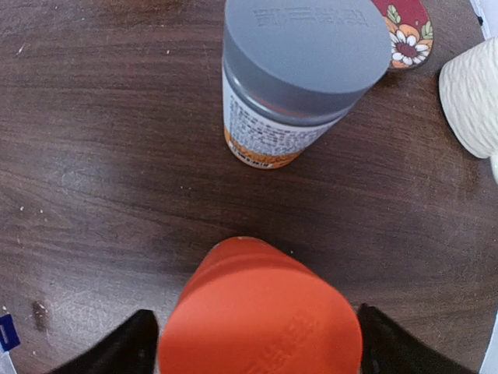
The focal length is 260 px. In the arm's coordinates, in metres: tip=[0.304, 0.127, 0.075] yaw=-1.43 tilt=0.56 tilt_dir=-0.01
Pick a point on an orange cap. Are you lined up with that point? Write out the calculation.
Orange cap: at (254, 313)
Spot straight below the gripper: (247, 287)
Error right in the picture ≈ -0.004 m
Error up in the picture ≈ 0.021 m, after correcting for the viewing angle (in raw pixels, the point is below the landing spot)
Picture right, in the arm's axes = (cos(yaw), sin(yaw)) = (cos(-1.43), sin(-1.43)) = (0.140, -0.990)
Picture up, in the arm's axes = (-sin(yaw), cos(yaw)) = (0.990, 0.140)
Move = error right × picture right + error up × picture up = -0.004 × (0.140, -0.990) + 0.021 × (0.990, 0.140) = (0.020, 0.007) m
Goal = tip + move = (0.304, 0.127) + (0.020, 0.007) = (0.324, 0.134) m
Distance to move = √(0.020² + 0.007²) = 0.021 m
Lined up (within 0.02 m)? 0.021 ≥ 0.02, so no
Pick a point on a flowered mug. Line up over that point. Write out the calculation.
Flowered mug: at (469, 77)
Spot straight below the gripper: (247, 287)
Error right in the picture ≈ 0.176 m
Error up in the picture ≈ 0.145 m
Picture right, in the arm's axes = (cos(yaw), sin(yaw)) = (cos(-1.43), sin(-1.43)) = (0.140, -0.990)
Picture up, in the arm's axes = (-sin(yaw), cos(yaw)) = (0.990, 0.140)
Move = error right × picture right + error up × picture up = 0.176 × (0.140, -0.990) + 0.145 × (0.990, 0.140) = (0.168, -0.154) m
Goal = tip + move = (0.304, 0.127) + (0.168, -0.154) = (0.472, -0.027) m
Distance to move = √(0.168² + (-0.154)²) = 0.228 m
Lined up before moving (within 0.02 m)? 0.228 ≥ 0.02, so no
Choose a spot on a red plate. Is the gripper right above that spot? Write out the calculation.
Red plate: at (405, 15)
Spot straight below the gripper: (247, 287)
Error right in the picture ≈ 0.153 m
Error up in the picture ≈ 0.226 m
Picture right, in the arm's axes = (cos(yaw), sin(yaw)) = (cos(-1.43), sin(-1.43)) = (0.140, -0.990)
Picture up, in the arm's axes = (-sin(yaw), cos(yaw)) = (0.990, 0.140)
Move = error right × picture right + error up × picture up = 0.153 × (0.140, -0.990) + 0.226 × (0.990, 0.140) = (0.245, -0.120) m
Goal = tip + move = (0.304, 0.127) + (0.245, -0.120) = (0.549, 0.007) m
Distance to move = √(0.245² + (-0.120)²) = 0.273 m
Lined up (within 0.02 m)? 0.273 ≥ 0.02, so no
